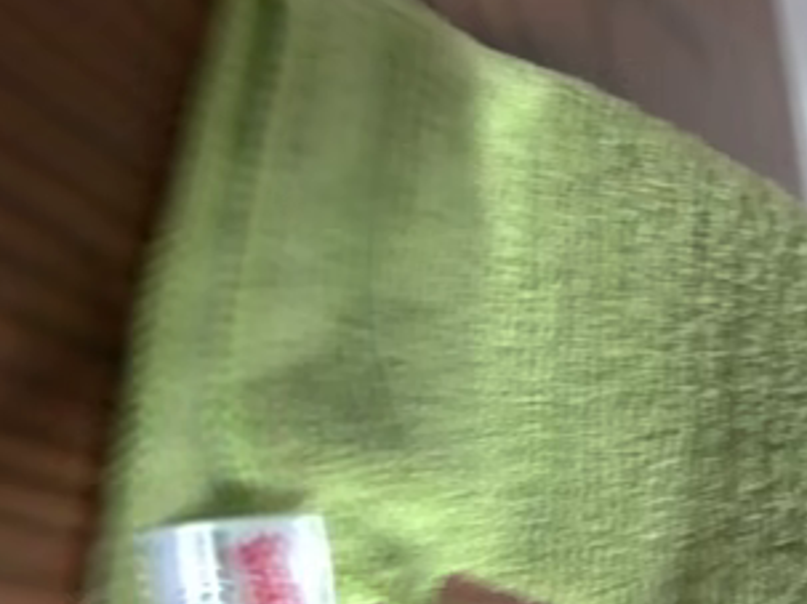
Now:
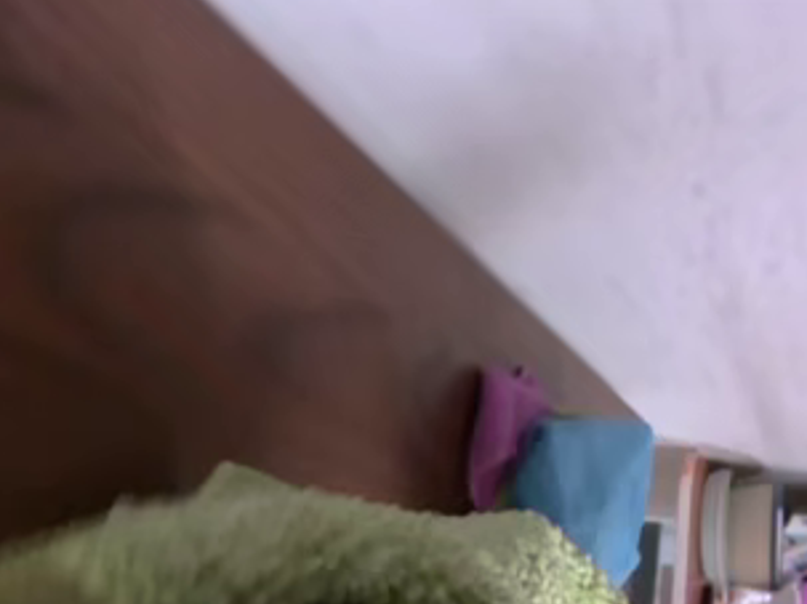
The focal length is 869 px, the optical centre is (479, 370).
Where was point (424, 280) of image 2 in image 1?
[751, 60]
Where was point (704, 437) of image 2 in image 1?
out of view
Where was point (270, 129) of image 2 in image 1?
out of view
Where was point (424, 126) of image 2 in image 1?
out of view
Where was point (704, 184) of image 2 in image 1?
out of view
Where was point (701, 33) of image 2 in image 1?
out of view
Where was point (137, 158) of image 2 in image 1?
out of view
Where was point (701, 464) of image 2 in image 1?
out of view
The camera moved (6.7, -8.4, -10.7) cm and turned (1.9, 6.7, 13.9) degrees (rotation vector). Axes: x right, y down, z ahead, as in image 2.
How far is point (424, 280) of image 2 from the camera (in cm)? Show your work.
Match in image 1: (751, 60)
Lens distortion: small
With the camera's turn undone = (751, 60) rotated by (-1.9, -6.7, -13.9) degrees = (566, 57)
Disparity in y = 57 − 280 = -223 px
Pixels from centre = 57 − 370 = -313 px
Depth = (focal length × move down − pixels from centre × move ahead) / disparity = (869 × (-8.4) − (-313) × (-10.7)) / (-223) = (-7299.6 − 3349.1) / (-223) = -10648.7 / (-223) = 47.8 cm
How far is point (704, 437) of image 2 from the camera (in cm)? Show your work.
Match in image 1: out of view, so can't triangulate
Depth by eye ≈ 117.0 cm
